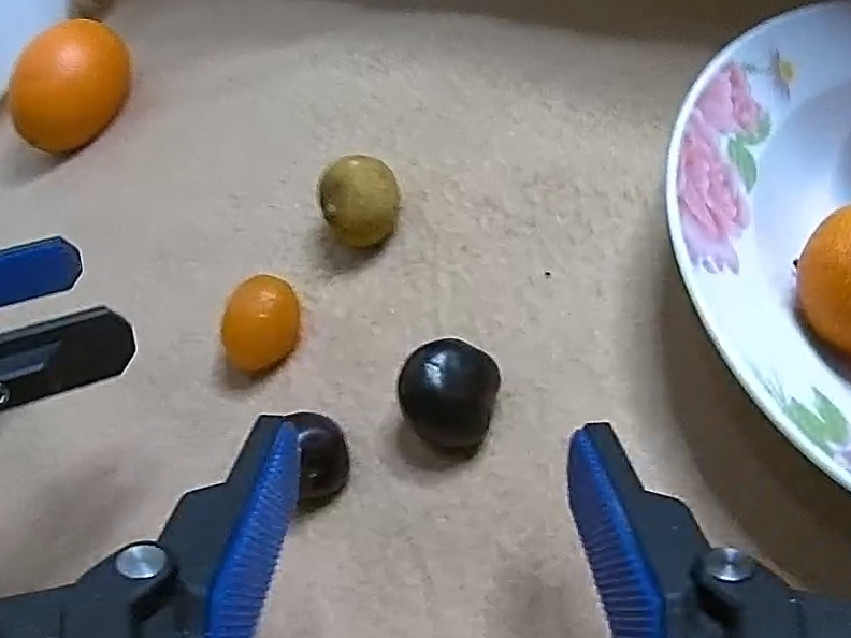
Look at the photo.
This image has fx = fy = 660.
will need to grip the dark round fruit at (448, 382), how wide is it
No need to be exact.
about 24 mm
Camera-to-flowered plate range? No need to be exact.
about 171 mm
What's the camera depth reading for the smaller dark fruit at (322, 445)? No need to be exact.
about 160 mm
